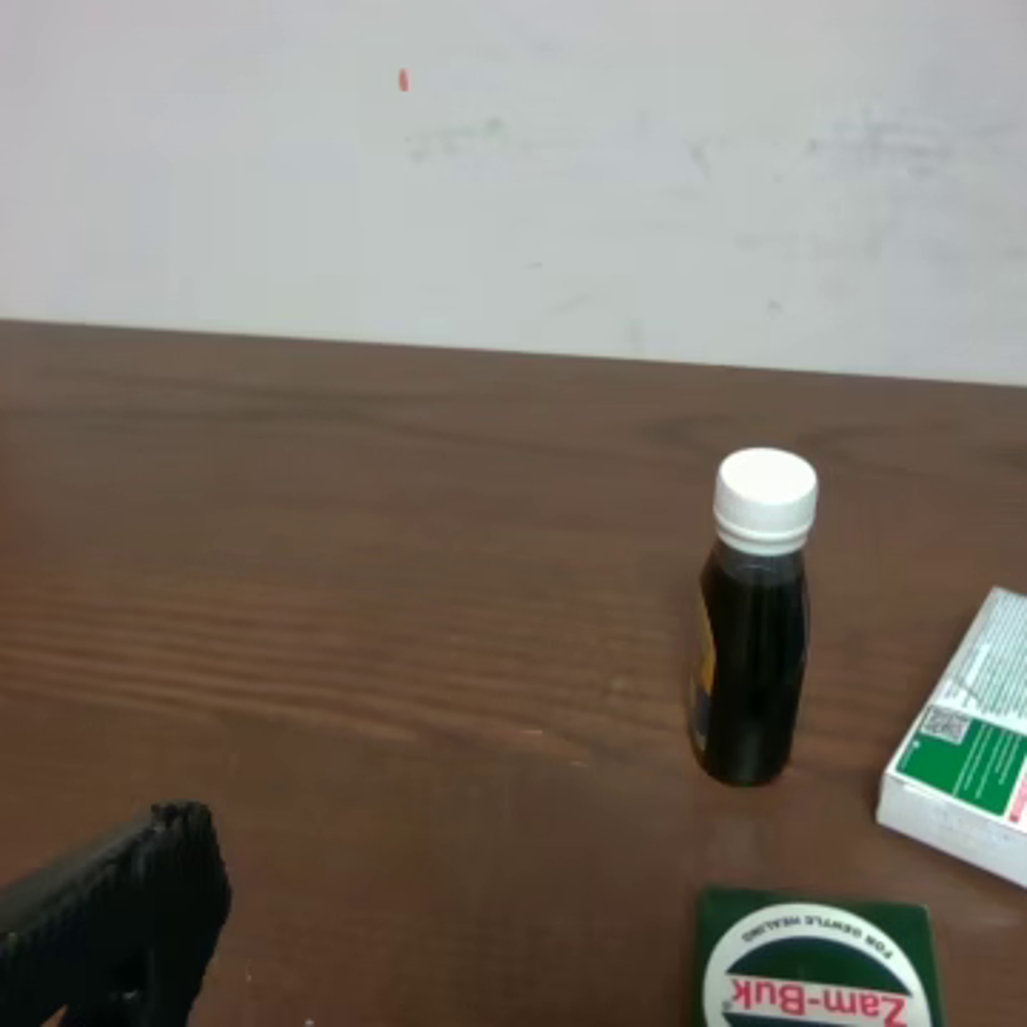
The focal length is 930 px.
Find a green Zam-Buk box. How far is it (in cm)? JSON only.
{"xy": [808, 959], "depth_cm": 23.6}
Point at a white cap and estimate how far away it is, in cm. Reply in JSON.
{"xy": [763, 480], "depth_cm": 26.7}
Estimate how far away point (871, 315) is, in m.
0.587
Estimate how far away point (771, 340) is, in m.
0.603
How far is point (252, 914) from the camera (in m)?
0.269
